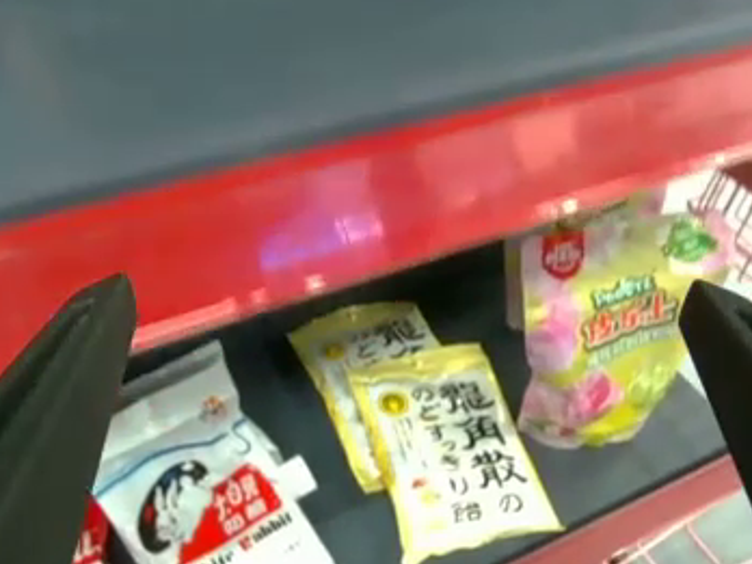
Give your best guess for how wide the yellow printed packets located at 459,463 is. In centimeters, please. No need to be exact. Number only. 12
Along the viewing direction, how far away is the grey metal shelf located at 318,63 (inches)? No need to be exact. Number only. 9
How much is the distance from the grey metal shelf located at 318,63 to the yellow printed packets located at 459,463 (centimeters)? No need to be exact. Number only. 41
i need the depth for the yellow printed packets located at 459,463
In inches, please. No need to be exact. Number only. 23
